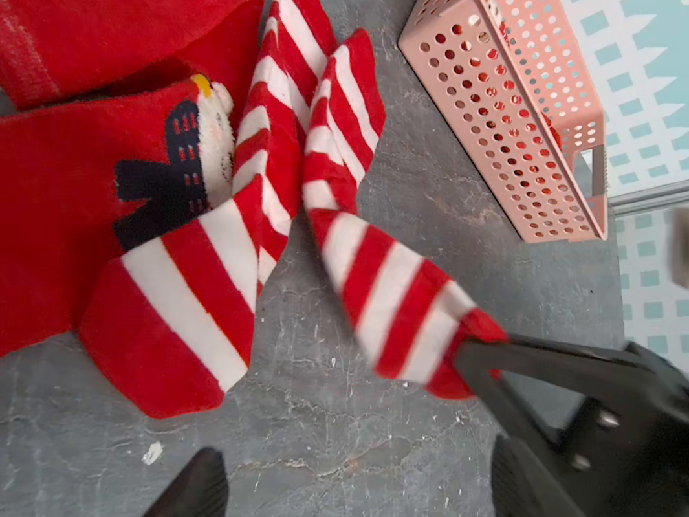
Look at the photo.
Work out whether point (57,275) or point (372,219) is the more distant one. point (372,219)
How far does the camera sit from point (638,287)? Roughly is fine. about 82 cm
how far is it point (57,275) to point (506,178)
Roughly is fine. about 38 cm
